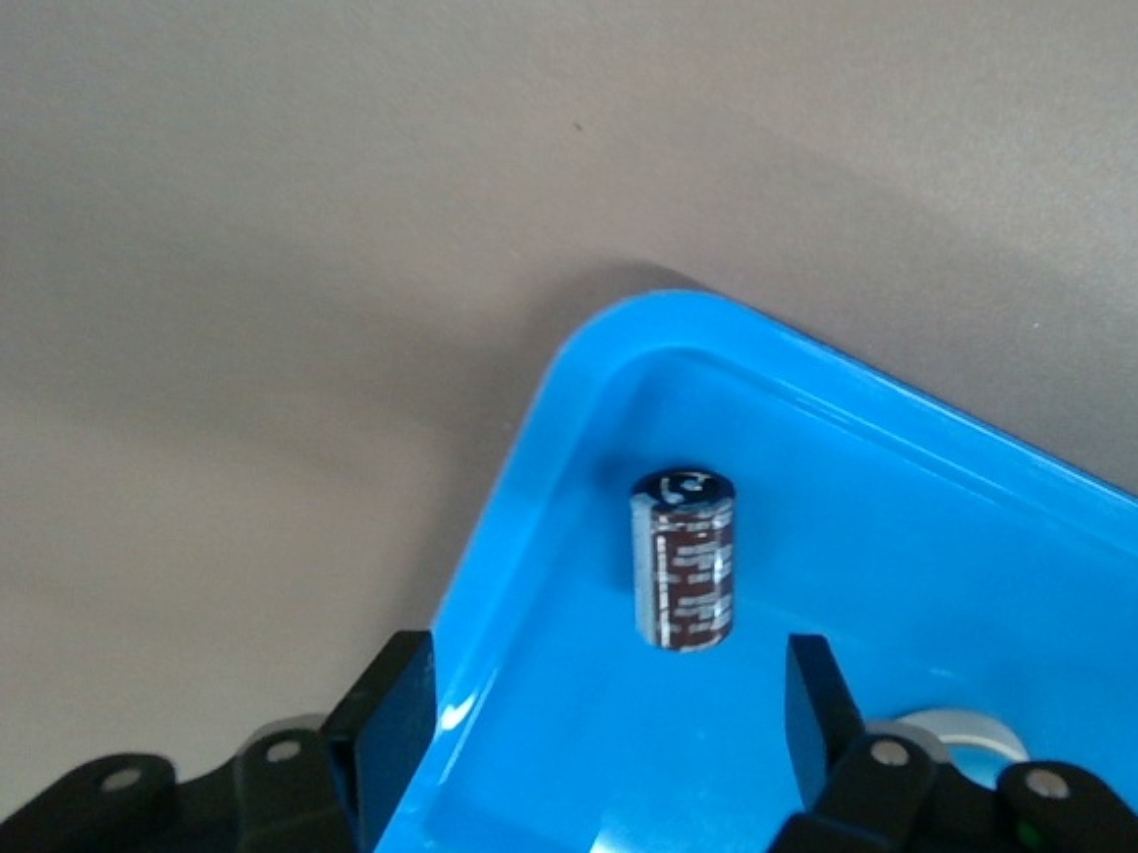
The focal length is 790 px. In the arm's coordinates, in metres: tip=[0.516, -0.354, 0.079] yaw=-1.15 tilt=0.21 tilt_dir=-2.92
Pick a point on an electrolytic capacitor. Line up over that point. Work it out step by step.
Electrolytic capacitor: at (685, 560)
Going straight down, the gripper lands at: (629, 551)
Error right in the picture ~ 0.015 m
Error up in the picture ~ 0.000 m
Picture right, in the arm's axes = (cos(yaw), sin(yaw)) = (cos(-1.15), sin(-1.15)) = (0.408, -0.913)
Picture up, in the arm's axes = (-sin(yaw), cos(yaw)) = (0.913, 0.408)
Move = error right * picture right + error up * picture up = 0.015 * (0.408, -0.913) + 0.000 * (0.913, 0.408) = (0.006, -0.014) m
New position = tip + move = (0.516, -0.354) + (0.006, -0.014) = (0.522, -0.368) m
Distance to move = sqrt(0.006**2 + (-0.014)**2) = 0.015 m
Lined up before the move (within 0.02 m)? 0.015 < 0.02, so yes
